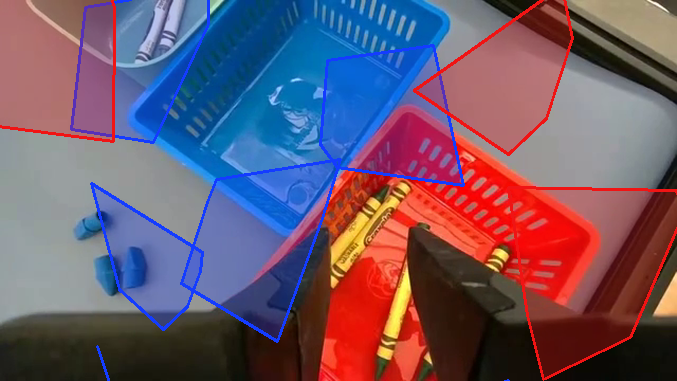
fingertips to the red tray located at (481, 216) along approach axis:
8.7 cm
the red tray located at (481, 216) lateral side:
right
